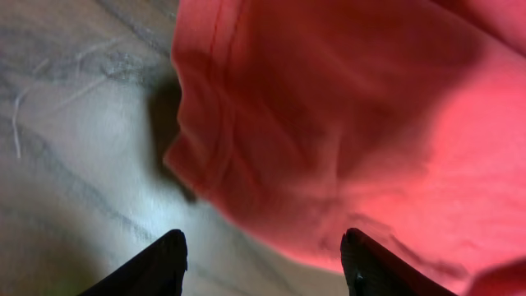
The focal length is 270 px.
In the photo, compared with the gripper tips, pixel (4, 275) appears lower.
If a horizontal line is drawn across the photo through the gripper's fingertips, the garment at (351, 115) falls above it.
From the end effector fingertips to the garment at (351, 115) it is 59 mm.
